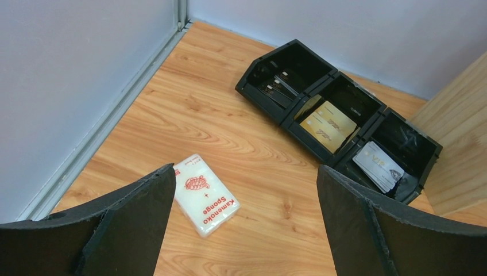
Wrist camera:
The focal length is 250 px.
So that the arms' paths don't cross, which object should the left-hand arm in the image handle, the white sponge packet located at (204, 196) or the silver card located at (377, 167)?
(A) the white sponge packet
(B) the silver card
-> A
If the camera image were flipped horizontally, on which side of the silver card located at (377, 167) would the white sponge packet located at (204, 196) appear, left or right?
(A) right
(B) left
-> A
